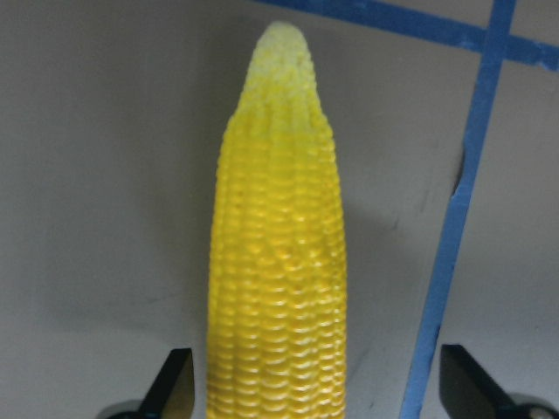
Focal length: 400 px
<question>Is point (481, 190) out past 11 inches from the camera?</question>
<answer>no</answer>
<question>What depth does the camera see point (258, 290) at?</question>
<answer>The depth is 12.1 centimetres.</answer>
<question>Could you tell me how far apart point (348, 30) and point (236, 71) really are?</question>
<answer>Just about 4.7 centimetres.</answer>
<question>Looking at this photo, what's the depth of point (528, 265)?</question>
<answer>I'd estimate 18.6 centimetres.</answer>
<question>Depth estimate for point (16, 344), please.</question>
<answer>Maybe 15.9 centimetres.</answer>
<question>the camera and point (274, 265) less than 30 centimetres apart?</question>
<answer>yes</answer>
